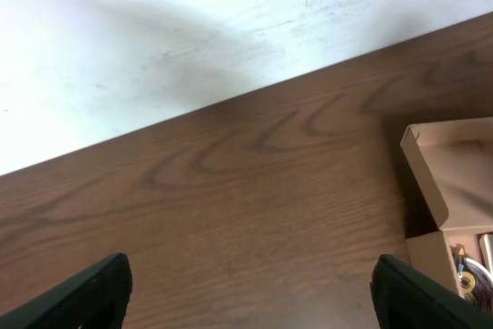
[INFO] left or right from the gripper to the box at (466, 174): right
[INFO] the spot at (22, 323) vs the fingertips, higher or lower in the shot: lower
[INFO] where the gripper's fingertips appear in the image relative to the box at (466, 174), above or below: below
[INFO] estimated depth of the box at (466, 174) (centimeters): 41.7
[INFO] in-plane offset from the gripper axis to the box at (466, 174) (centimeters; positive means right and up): (30.9, -12.3)
